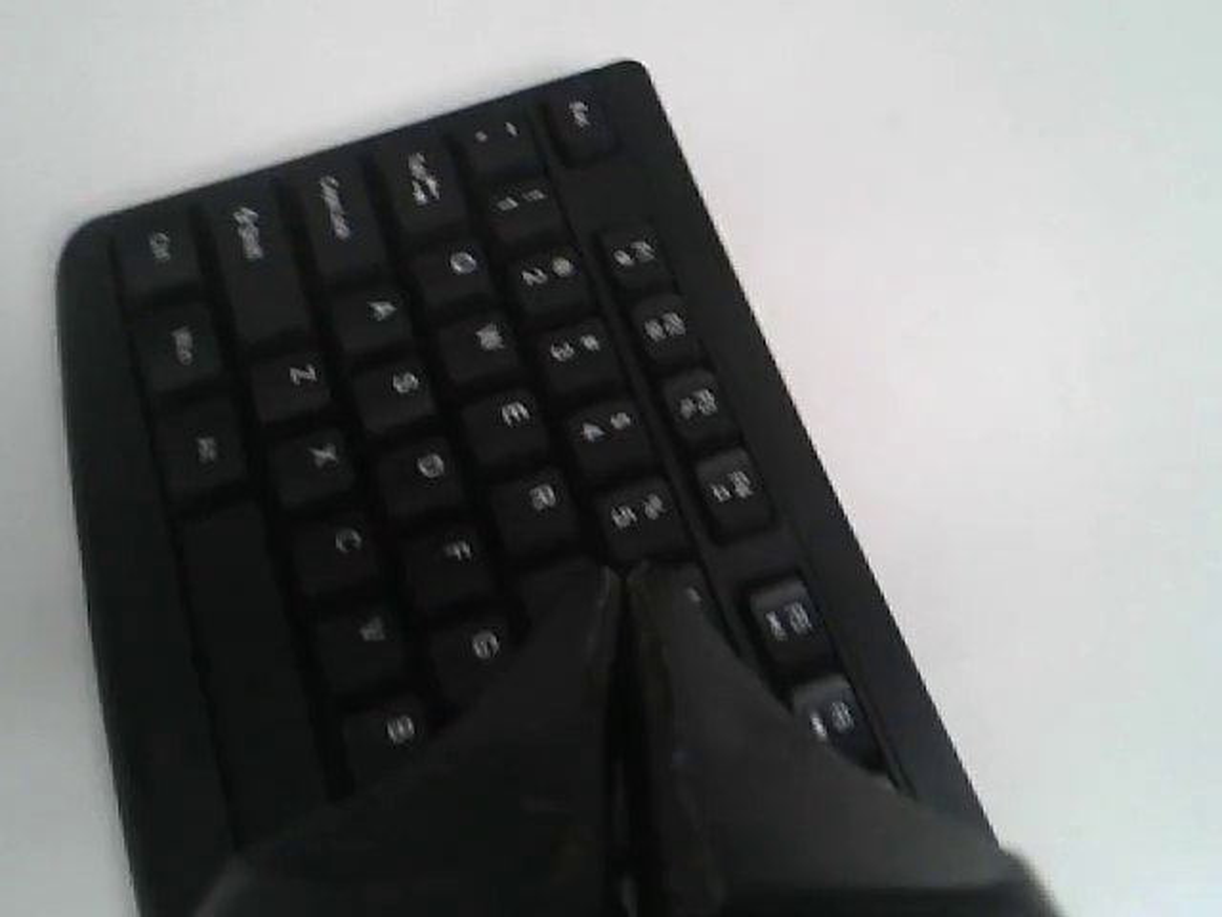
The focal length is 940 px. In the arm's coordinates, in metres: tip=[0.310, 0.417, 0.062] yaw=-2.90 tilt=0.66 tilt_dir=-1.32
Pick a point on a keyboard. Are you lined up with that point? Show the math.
Keyboard: at (396, 381)
Where the gripper would land, going straight down: (609, 696)
Error right in the picture ≈ -0.045 m
Error up in the picture ≈ 0.063 m
Picture right, in the arm's axes = (cos(yaw), sin(yaw)) = (cos(-2.90), sin(-2.90)) = (-0.971, -0.239)
Picture up, in the arm's axes = (-sin(yaw), cos(yaw)) = (0.239, -0.971)
Move = error right · picture right + error up · picture up = -0.045 · (-0.971, -0.239) + 0.063 · (0.239, -0.971) = (0.059, -0.050) m
Target = tip + move = (0.310, 0.417) + (0.059, -0.050) = (0.369, 0.367) m
Length of the move = √(0.059² + (-0.050)²) = 0.077 m
Lined up (within 0.02 m)? 0.077 ≥ 0.02, so no
